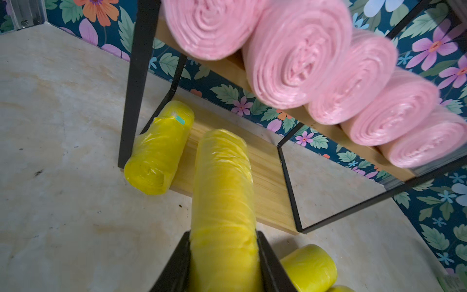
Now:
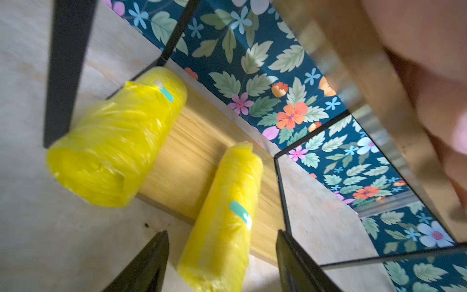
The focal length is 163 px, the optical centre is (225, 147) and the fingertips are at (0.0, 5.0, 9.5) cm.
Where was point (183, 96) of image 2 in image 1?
[191, 117]
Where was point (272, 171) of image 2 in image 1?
[276, 159]
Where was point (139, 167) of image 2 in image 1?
[170, 168]
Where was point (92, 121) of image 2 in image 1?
[142, 146]
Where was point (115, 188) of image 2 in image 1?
[157, 183]
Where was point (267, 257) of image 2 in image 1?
[274, 223]
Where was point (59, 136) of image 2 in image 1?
[127, 158]
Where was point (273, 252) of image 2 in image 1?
[278, 220]
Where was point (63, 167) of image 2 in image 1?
[131, 174]
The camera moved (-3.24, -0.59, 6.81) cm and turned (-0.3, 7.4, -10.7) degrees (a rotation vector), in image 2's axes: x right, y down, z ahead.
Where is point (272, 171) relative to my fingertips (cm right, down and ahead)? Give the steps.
Match in image 1: (276, 159)
Lens distortion: small
With the camera's turn undone = (276, 159) rotated by (0.3, -7.4, 10.7) degrees = (251, 165)
Disparity in x = 251 - 272 = -21 px
Pixels from centre = 251 - 225 = 26 px
Depth = (focal length × move right - pixels from centre × move ahead) / disparity = (163 × (-3.24) - 26 × 6.81) / (-21) = (-528.12 - 177.06) / (-21) = -705.18 / (-21) = 33.6 cm
Right of the camera = (x - centre x) × depth / focal length = (272 - 225) × 33.6 / 163 = 9.7 cm
Down from the camera = (y - centre y) × depth / focal length = (171 - 147) × 33.6 / 163 = 4.9 cm
Offset = (right, down, depth) - fingertips = (9.7, 4.9, 33.6) - (0.0, 5.0, 9.5) = (9.7, -0.1, 24.1) cm
Would the fingertips close on that exact spot? no
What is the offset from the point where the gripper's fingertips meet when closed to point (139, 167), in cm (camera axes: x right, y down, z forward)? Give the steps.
Match in image 1: (170, 168)
Lens distortion: small, but non-square pixels can throw off triangulation
Depth by eye ≈ 10.8 cm
Right of the camera = (x - centre x) × depth / focal length = (139 - 225) × 10.8 / 163 = -5.7 cm
Down from the camera = (y - centre y) × depth / focal length = (167 - 147) × 10.8 / 163 = 1.3 cm
Offset = (right, down, depth) - fingertips = (-5.7, 1.3, 10.8) - (0.0, 5.0, 9.5) = (-5.7, -3.7, 1.3) cm
Would the fingertips close on that exact spot? no
